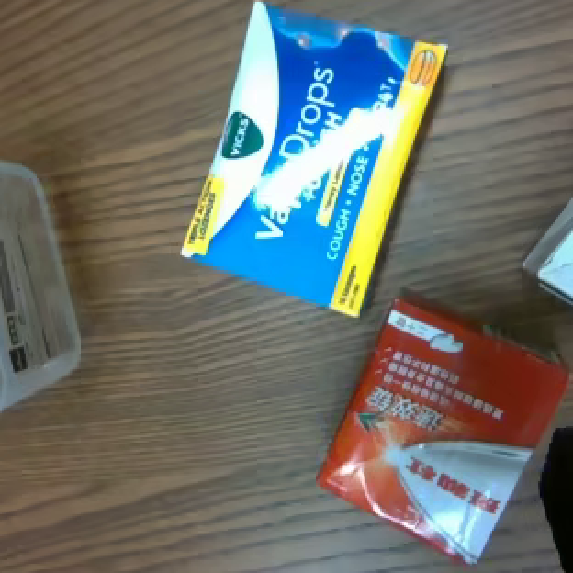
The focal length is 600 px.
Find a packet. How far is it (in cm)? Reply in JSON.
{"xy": [460, 393], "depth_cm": 23.0}
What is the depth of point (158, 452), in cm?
30.0
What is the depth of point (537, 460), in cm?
25.2
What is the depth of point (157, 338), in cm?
29.8
